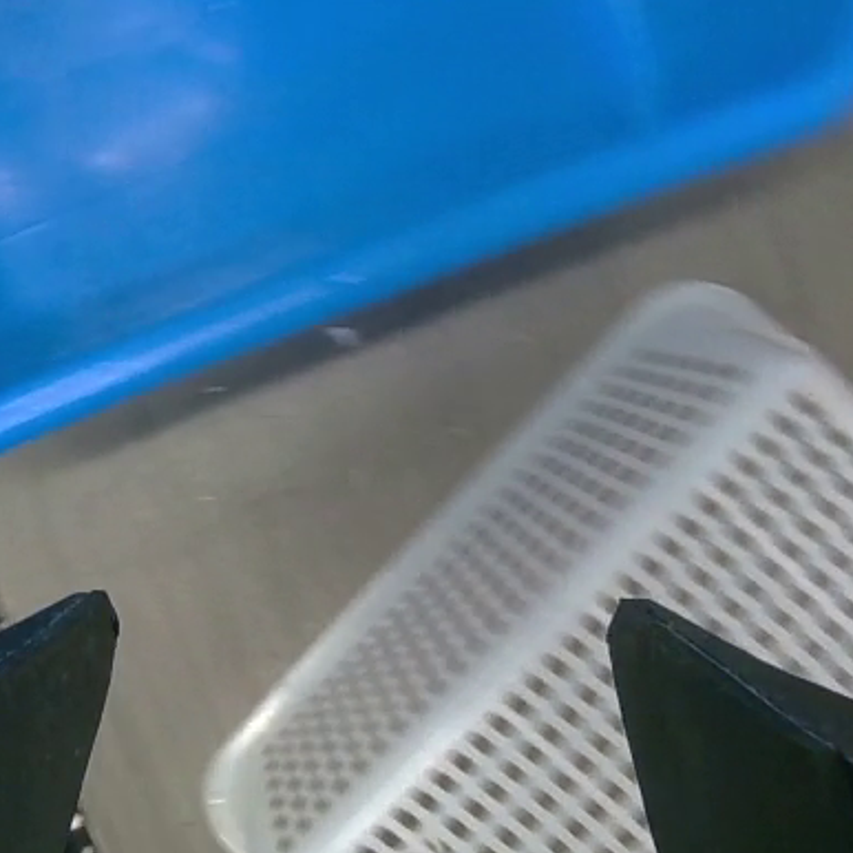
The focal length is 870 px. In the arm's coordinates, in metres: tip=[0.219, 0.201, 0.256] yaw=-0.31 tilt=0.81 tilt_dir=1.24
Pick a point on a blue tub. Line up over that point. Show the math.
Blue tub: pixel (230, 149)
Going straight down, the gripper lands at: (354, 516)
Offset right in the picture ≈ -0.054 m
Offset up in the picture ≈ 0.161 m
Picture right, in the arm's axes = (cos(yaw), sin(yaw)) = (cos(-0.31), sin(-0.31)) = (0.952, -0.305)
Picture up, in the arm's axes = (-sin(yaw), cos(yaw)) = (0.305, 0.952)
Move = offset right × picture right + offset up × picture up = -0.054 × (0.952, -0.305) + 0.161 × (0.305, 0.952) = (-0.002, 0.170) m
Goal = tip + move = (0.219, 0.201) + (-0.002, 0.170) = (0.217, 0.371) m
Distance to move = √((-0.002)² + 0.170²) = 0.170 m
Lined up to begin with (within 0.02 m)? 0.170 ≥ 0.02, so no
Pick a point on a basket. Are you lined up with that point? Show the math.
Basket: pixel (540, 778)
Going straight down, the gripper lands at: (354, 516)
Offset right in the picture ≈ 0.061 m
Offset up in the picture ≈ -0.078 m
Picture right, in the arm's axes = (cos(yaw), sin(yaw)) = (cos(-0.31), sin(-0.31)) = (0.952, -0.305)
Picture up, in the arm's axes = (-sin(yaw), cos(yaw)) = (0.305, 0.952)
Move = offset right × picture right + offset up × picture up = 0.061 × (0.952, -0.305) + (-0.078) × (0.305, 0.952) = (0.034, -0.093) m
Goal = tip + move = (0.219, 0.201) + (0.034, -0.093) = (0.253, 0.108) m
Distance to move = √(0.034² + (-0.093)²) = 0.099 m
Lined up (within 0.02 m)? 0.099 ≥ 0.02, so no
